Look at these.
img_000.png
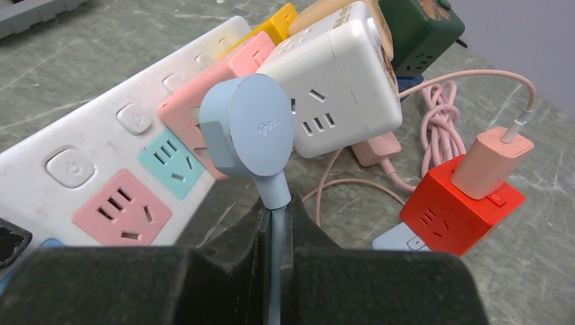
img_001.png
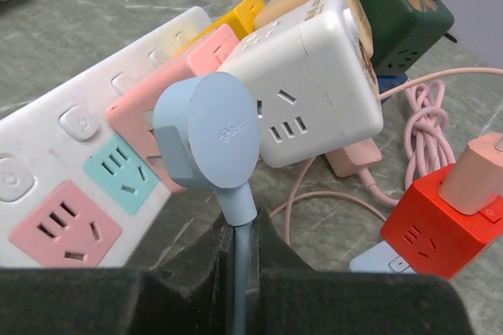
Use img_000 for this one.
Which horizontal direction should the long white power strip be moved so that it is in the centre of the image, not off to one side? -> right
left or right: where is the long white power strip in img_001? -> left
